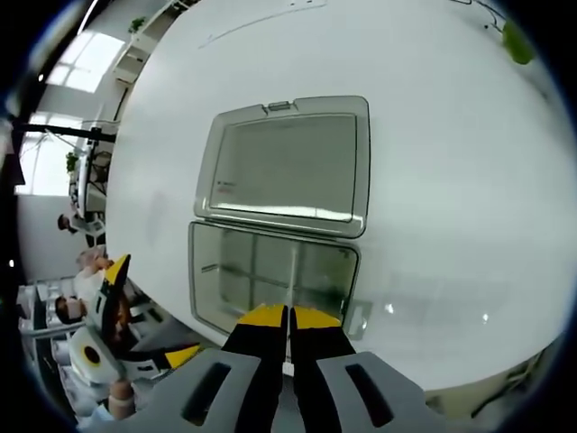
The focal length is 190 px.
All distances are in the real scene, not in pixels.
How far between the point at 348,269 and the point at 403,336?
0.099 meters

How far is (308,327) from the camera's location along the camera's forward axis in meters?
0.085

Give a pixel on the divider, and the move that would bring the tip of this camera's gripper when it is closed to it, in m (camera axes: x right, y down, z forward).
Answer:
(289, 275), offset (-0.003, -0.007, 0.059)

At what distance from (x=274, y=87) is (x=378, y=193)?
171 mm

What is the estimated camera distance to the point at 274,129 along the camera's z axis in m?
0.162

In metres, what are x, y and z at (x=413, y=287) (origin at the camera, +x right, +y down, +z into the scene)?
(0.114, 0.061, 0.140)

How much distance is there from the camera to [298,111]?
0.151 metres

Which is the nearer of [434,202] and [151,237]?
[434,202]

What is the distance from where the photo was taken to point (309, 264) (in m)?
0.176

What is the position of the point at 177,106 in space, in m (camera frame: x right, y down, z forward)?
(-0.209, -0.212, 0.264)

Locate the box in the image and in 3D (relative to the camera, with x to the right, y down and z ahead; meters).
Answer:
(216, 270), at (-0.088, 0.060, 0.215)

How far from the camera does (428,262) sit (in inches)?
5.32

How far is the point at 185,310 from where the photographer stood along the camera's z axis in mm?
256

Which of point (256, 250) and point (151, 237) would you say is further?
point (151, 237)

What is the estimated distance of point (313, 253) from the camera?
175mm

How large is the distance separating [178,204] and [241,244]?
0.435 ft

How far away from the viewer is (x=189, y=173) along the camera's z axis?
0.239 m

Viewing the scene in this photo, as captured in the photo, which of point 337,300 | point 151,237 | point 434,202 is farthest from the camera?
point 151,237

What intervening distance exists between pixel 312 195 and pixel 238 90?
0.188 m
